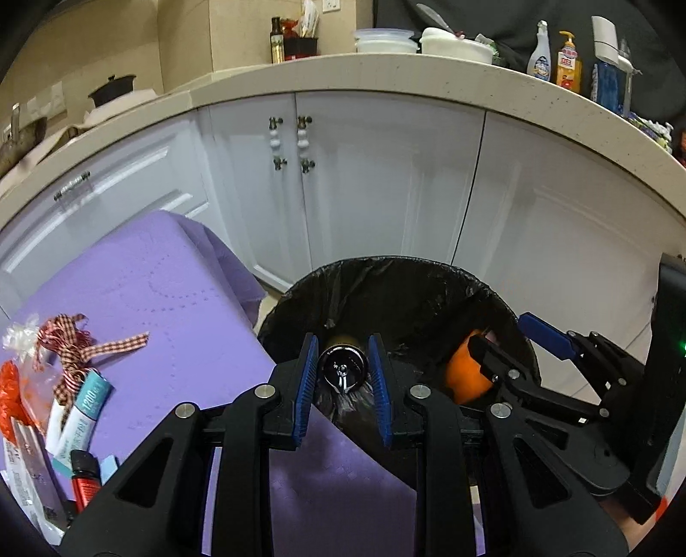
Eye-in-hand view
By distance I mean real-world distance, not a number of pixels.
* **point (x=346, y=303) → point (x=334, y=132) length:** 305 mm
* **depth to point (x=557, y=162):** 237 mm
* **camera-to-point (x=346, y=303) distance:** 328 mm
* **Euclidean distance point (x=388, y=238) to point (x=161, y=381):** 449 mm
